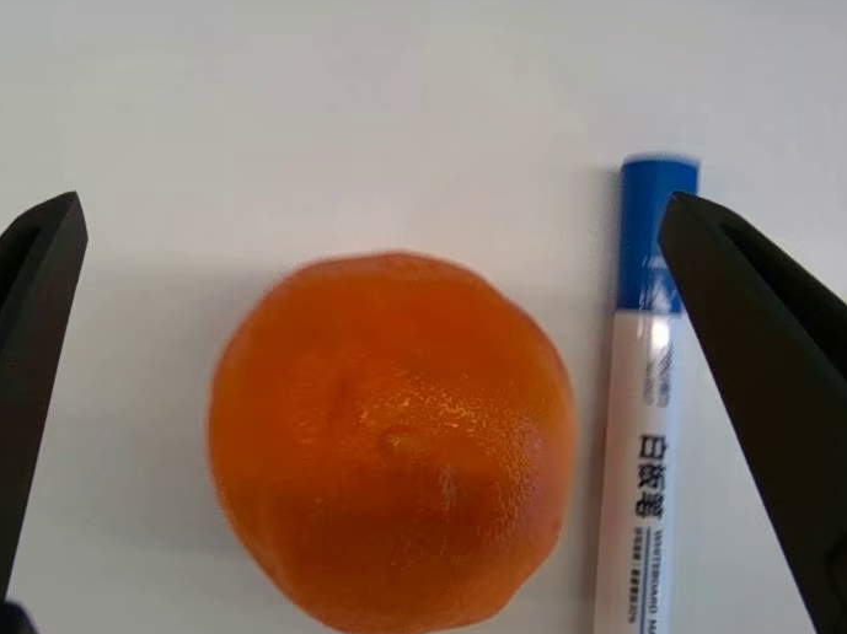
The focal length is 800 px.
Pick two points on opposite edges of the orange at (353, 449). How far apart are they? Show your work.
Physical size ≈ 7.0 cm
Edge pixels: (209, 465), (576, 426)
Size in pixels = √((576 - 209)² + (465 - 426)²) = 369 px
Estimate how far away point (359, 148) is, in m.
0.219
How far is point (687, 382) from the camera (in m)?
0.202
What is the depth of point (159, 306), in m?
0.219
